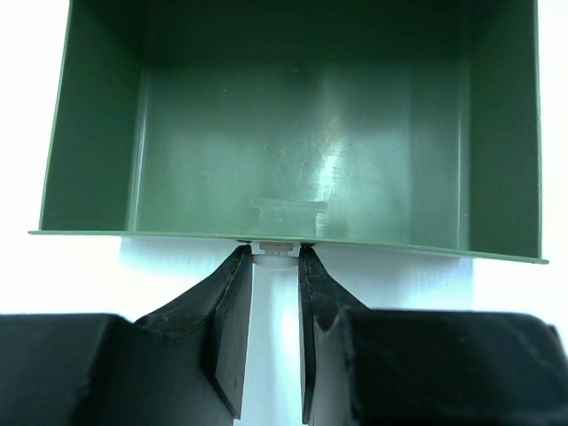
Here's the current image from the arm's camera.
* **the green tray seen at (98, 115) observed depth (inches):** 6.8
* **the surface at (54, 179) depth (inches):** 5.9
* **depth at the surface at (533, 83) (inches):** 5.4
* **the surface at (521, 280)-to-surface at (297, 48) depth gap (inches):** 1.1
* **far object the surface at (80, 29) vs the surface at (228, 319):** surface at (80, 29)
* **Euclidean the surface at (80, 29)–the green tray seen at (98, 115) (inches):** 1.6
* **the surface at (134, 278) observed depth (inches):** 7.3
